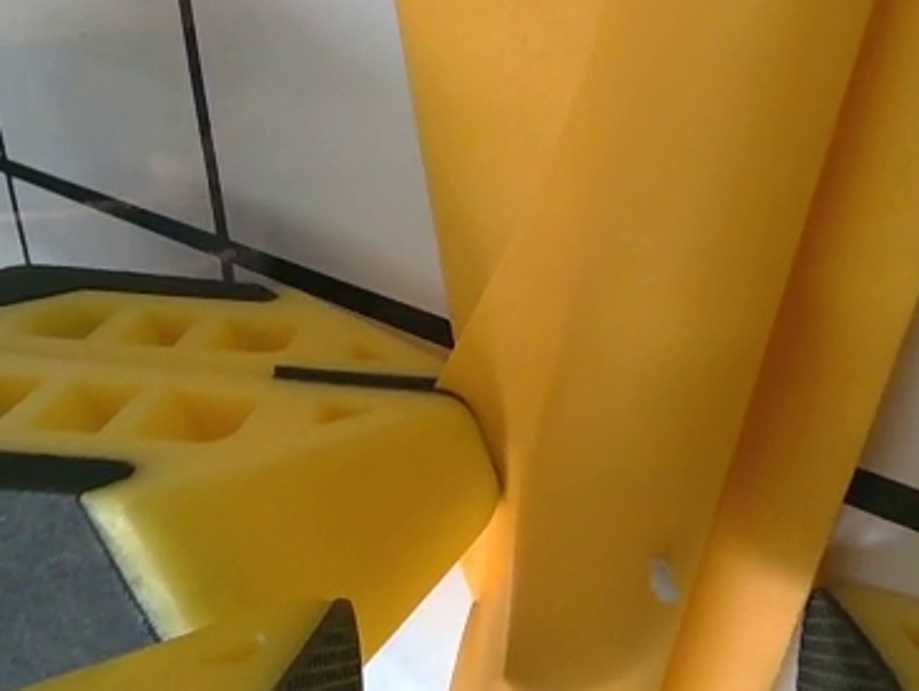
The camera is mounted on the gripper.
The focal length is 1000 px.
Operator: up or down, gripper frame, gripper line to the folded paper @ (762, 119), how far
Report lengths in centimeters. Positive means up.
Robot: +5
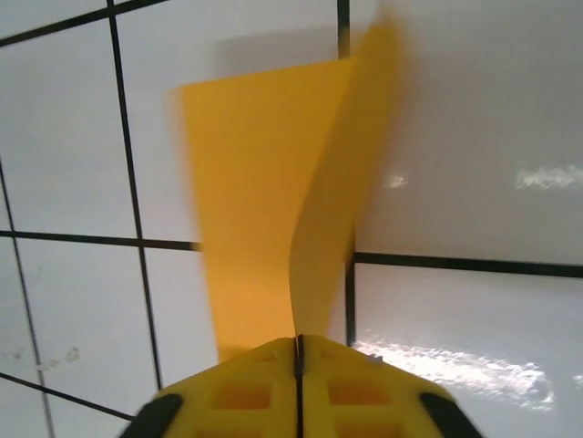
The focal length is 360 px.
Operator: up or down, gripper frame, gripper line to the paper plane @ (265, 192), how far
Report lengths in centimeters. Positive means up.
Robot: +3
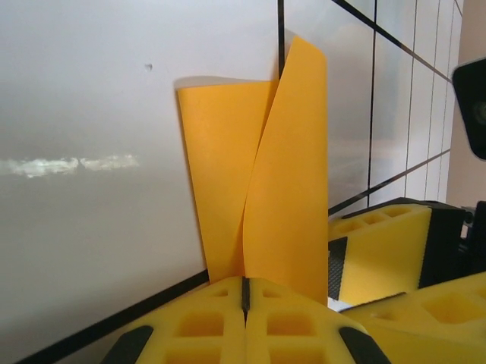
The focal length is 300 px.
Operator: up or down, gripper frame, gripper line to the paper @ (258, 174), how far
Report lengths in centimeters. Count up as positive.
Robot: +3
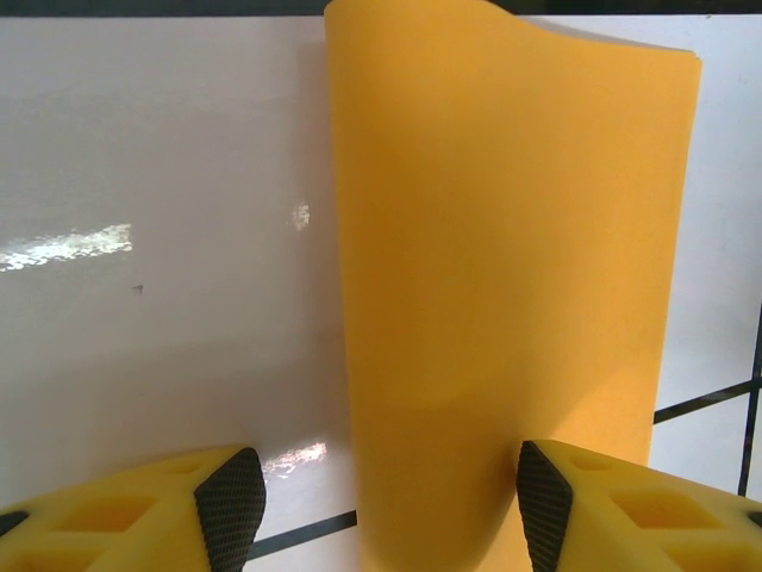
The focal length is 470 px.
Operator: up or down, gripper frame, gripper line to the paper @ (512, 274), how far
Report lengths in centimeters. Positive means up.
Robot: +3
